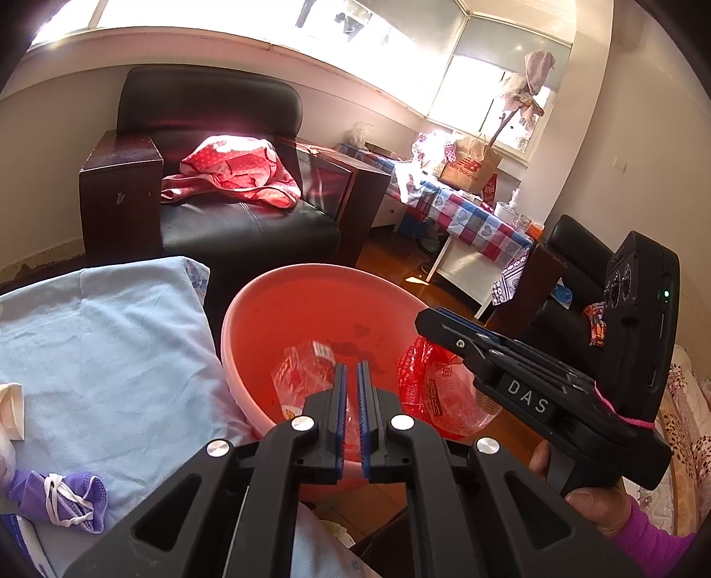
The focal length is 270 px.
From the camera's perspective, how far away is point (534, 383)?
0.09 metres

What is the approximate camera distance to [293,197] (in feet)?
2.65

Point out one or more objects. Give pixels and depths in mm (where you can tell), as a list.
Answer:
- checked table [471, 214]: 1237 mm
- red snack bag [431, 391]: 172 mm
- pink basin [249, 311]: 229 mm
- clear red-printed wrapper [302, 369]
- black armchair [215, 226]: 599 mm
- white wrapper [11, 409]

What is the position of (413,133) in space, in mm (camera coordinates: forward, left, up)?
(1961, -506, 1423)

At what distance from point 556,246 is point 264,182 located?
165.1 centimetres

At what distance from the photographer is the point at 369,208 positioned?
35.78 inches

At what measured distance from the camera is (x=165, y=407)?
0.15 metres

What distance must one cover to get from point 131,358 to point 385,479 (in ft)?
0.72

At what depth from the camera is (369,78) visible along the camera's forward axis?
4.396 ft

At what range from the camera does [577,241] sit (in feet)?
4.15

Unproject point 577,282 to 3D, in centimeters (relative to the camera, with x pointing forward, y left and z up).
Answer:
(126.0, -137.5, 12.3)

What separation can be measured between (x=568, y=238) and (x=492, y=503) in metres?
1.87

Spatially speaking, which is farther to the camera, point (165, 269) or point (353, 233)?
point (353, 233)

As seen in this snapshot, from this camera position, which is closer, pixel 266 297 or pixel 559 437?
pixel 559 437

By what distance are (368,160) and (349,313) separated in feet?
4.81

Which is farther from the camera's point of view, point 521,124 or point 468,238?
point 521,124

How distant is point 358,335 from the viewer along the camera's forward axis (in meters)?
0.35

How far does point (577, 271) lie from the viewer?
1265 millimetres
